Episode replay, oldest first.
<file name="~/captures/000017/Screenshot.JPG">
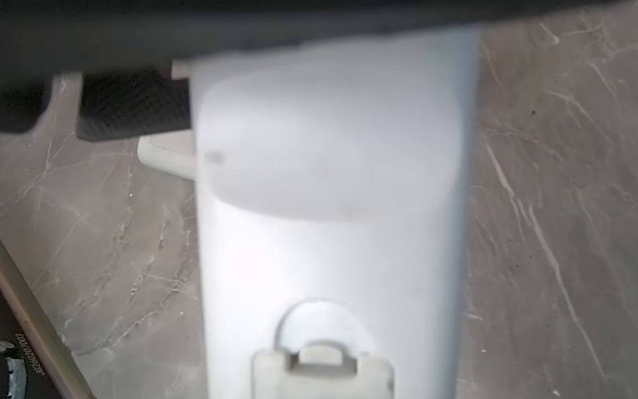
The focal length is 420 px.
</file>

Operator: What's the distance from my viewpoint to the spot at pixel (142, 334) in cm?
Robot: 29.0 cm
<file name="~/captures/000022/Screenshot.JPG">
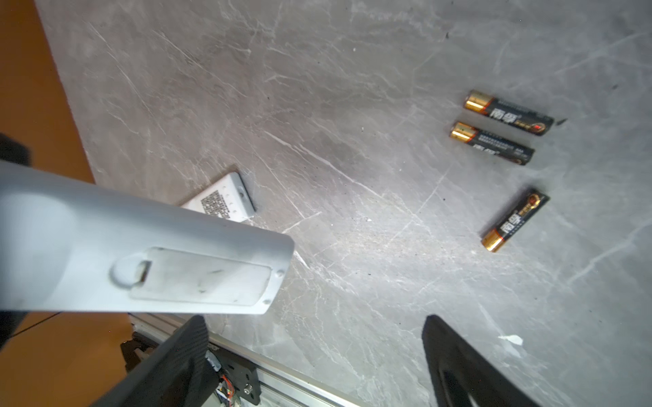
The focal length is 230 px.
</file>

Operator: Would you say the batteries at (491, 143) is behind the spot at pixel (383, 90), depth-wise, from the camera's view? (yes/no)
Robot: No
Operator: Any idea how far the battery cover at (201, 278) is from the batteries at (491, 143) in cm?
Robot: 17.3 cm
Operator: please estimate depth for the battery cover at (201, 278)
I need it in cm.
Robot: 11.0 cm
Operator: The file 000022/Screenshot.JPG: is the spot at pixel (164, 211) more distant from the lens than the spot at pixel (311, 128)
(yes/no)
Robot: No
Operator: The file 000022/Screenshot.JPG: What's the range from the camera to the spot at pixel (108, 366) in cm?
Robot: 51.1 cm
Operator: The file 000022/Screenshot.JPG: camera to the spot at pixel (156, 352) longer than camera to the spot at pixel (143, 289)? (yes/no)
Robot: No
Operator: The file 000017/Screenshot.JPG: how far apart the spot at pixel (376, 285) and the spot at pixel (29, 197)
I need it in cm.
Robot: 41.8 cm
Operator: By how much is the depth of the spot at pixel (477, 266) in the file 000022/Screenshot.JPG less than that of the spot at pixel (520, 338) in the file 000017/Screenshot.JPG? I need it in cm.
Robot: 3.1 cm
